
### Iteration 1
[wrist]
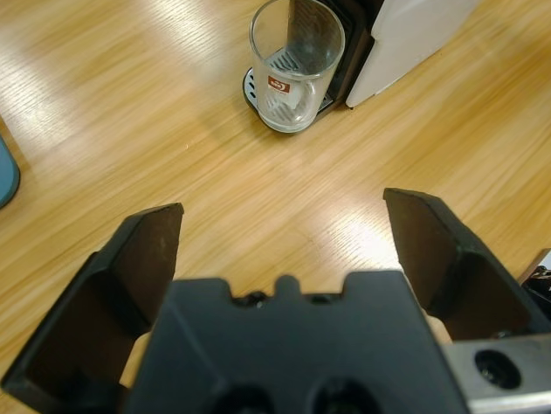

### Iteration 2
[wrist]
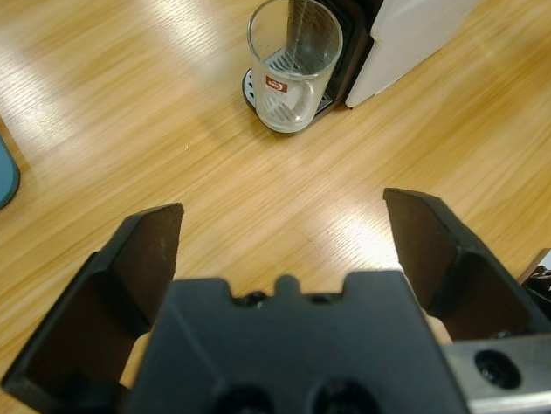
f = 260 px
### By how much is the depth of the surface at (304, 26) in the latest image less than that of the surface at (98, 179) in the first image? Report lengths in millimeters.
43 mm

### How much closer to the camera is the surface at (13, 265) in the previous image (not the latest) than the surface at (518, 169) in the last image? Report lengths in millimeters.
65 mm


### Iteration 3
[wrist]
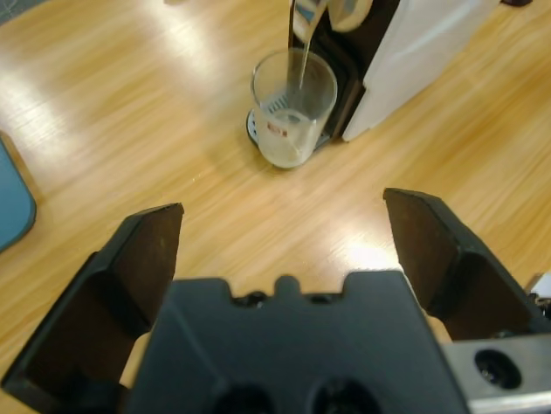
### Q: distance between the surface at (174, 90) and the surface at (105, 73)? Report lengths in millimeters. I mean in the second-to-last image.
80 mm


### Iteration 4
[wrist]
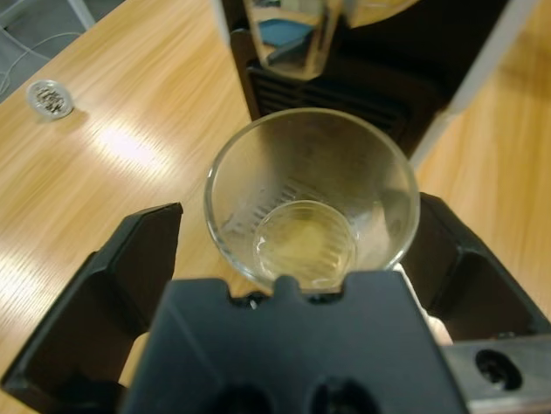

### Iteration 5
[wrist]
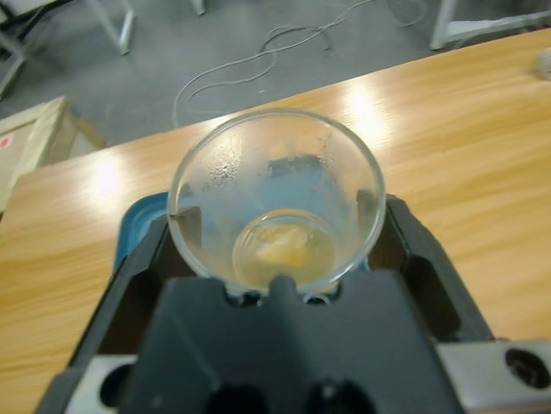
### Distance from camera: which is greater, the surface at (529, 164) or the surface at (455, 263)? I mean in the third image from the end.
the surface at (529, 164)

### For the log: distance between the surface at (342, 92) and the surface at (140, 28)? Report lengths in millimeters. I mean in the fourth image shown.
349 mm

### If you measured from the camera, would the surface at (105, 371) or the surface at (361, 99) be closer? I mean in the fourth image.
the surface at (105, 371)

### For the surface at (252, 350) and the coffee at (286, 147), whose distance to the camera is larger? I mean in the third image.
the coffee at (286, 147)

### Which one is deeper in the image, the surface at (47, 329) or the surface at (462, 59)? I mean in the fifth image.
the surface at (462, 59)

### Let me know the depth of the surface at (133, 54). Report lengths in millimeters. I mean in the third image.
346 mm

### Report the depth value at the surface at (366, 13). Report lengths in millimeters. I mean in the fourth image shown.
71 mm

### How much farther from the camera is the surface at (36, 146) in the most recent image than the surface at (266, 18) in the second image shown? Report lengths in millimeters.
498 mm

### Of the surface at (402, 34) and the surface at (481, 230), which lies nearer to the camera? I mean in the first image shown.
the surface at (402, 34)

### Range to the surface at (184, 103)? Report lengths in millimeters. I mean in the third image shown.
332 mm

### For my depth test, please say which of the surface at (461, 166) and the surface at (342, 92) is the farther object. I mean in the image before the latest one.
the surface at (461, 166)

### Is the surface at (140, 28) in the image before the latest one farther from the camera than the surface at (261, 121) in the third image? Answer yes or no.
yes

